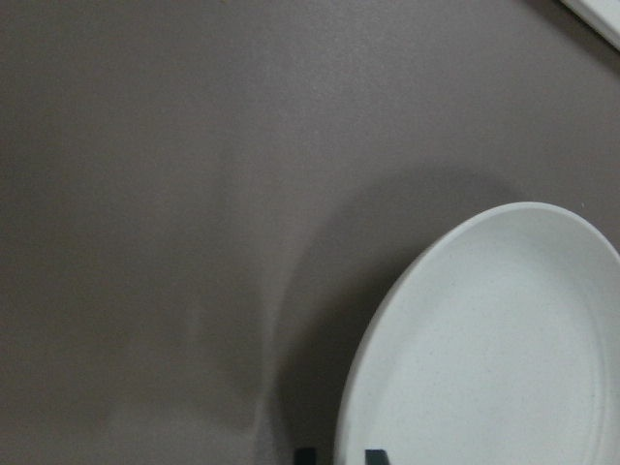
The range from the camera to pixel (544, 248) is 22.1 centimeters.
From the lens, pixel (296, 215) is about 18.4 centimeters away.
Of pixel (51, 387) and pixel (420, 239), the one in front from the camera's view is pixel (51, 387).
